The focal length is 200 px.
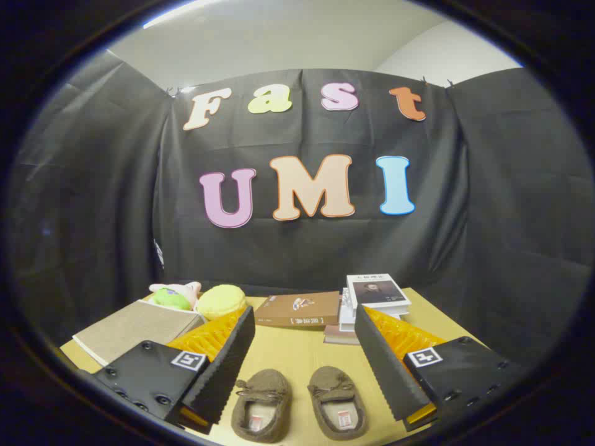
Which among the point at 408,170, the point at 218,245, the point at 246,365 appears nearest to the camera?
the point at 246,365

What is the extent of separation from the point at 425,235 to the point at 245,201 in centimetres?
88.5

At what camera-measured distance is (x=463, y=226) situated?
0.811 meters

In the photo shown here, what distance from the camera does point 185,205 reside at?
98.3 cm

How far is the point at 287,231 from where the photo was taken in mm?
942

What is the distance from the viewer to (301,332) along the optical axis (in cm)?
51.8

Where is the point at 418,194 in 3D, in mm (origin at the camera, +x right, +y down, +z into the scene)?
(569, -160, 838)

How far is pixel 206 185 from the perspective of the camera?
0.971 m

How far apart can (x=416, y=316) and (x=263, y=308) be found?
1.714ft

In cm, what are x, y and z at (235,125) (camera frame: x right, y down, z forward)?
(-33.7, -60.4, 94.3)

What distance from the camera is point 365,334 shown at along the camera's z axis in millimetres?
111

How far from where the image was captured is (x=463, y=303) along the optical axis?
763mm

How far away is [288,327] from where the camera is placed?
0.542m

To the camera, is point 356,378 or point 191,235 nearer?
point 356,378

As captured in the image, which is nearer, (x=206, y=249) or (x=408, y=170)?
(x=408, y=170)

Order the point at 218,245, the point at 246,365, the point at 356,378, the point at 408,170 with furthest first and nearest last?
1. the point at 218,245
2. the point at 408,170
3. the point at 246,365
4. the point at 356,378

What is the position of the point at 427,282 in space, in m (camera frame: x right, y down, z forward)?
(0.674, 0.353, 0.860)

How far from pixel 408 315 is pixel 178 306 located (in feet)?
2.545

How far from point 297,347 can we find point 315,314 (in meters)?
0.120

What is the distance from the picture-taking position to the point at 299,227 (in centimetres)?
93.4

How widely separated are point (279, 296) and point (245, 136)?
0.878m

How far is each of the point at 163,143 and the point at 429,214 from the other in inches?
59.89

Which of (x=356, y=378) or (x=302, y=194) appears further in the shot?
(x=302, y=194)
